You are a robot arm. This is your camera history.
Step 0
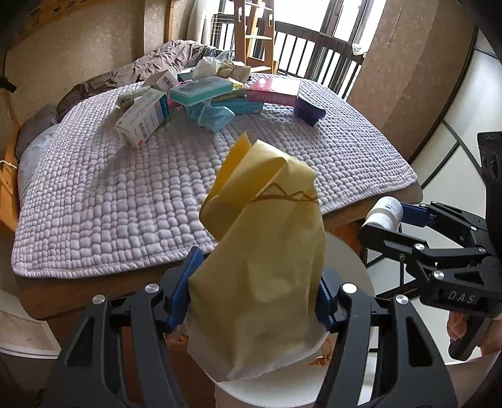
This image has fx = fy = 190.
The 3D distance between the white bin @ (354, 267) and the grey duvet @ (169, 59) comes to 79 in.
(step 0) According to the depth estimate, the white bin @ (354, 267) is 10 in from the camera.
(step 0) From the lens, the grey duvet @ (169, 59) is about 51 in away.
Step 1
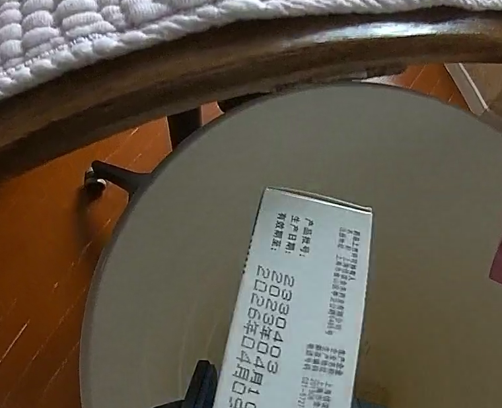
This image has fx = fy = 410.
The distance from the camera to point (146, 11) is 3 in.
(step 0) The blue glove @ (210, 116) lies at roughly 8 in from the camera.
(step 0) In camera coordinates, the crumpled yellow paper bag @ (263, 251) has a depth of 3 in.
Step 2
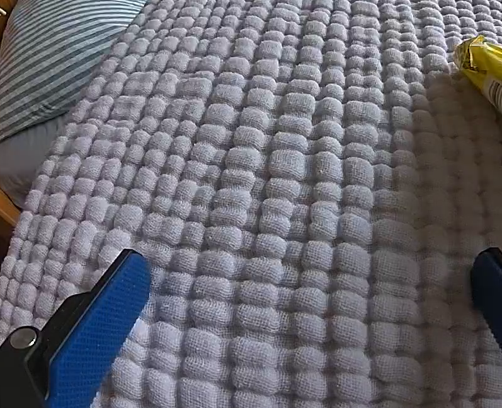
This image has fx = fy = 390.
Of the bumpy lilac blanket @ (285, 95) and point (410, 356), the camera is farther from the bumpy lilac blanket @ (285, 95).
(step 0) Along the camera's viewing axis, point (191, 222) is 6 in out.
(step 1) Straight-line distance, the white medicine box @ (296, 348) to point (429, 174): 5 in.
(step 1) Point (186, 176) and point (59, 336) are 32 in apart.
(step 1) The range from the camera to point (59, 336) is 32 in.
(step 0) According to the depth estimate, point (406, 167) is 11 in from the camera.
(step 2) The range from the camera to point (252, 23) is 6 in.
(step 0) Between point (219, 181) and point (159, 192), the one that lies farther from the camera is point (159, 192).
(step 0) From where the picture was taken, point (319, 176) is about 8 in away.
